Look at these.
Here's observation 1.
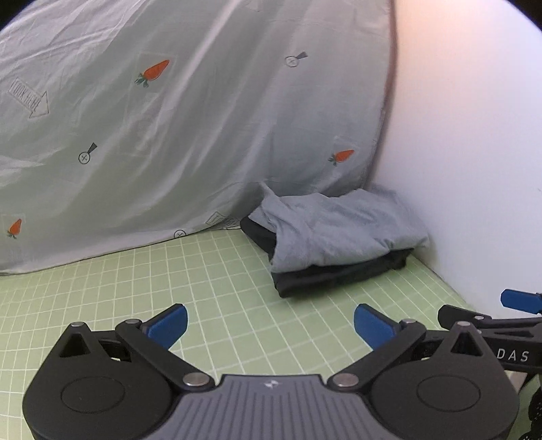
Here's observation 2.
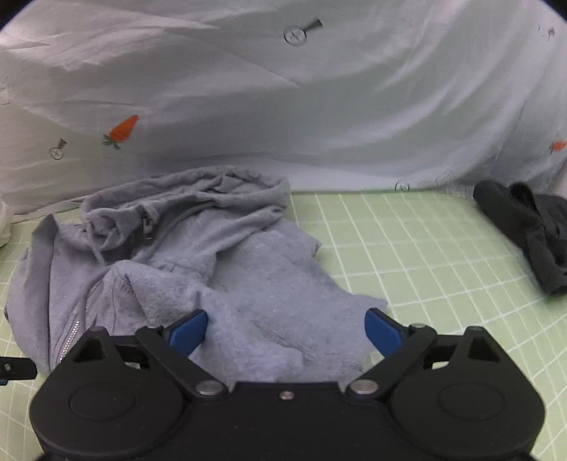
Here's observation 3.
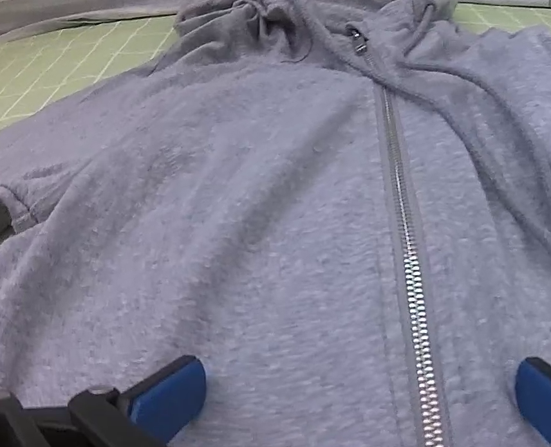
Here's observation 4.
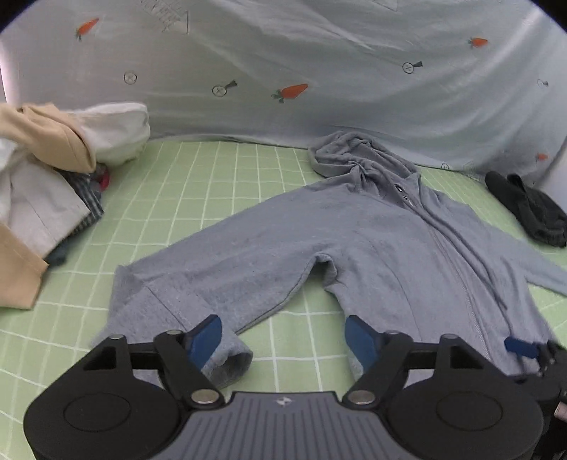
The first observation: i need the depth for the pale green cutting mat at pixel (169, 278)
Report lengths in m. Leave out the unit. 0.422
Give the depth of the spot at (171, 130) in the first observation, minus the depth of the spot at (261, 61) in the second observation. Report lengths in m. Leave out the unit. 0.199
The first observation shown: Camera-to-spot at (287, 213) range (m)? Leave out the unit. 0.463
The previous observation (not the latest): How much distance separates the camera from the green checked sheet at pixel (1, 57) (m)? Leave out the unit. 0.447
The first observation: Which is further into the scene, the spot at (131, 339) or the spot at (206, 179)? spot at (206, 179)
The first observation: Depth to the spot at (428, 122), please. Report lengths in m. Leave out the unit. 0.474
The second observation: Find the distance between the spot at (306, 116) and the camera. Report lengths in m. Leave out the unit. 0.318
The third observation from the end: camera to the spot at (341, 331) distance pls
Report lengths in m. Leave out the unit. 0.210
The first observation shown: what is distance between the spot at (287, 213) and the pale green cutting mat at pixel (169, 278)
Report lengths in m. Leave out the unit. 0.244
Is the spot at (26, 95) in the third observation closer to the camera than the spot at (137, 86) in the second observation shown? nope
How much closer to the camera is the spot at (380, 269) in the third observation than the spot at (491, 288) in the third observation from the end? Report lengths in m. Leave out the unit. 0.086
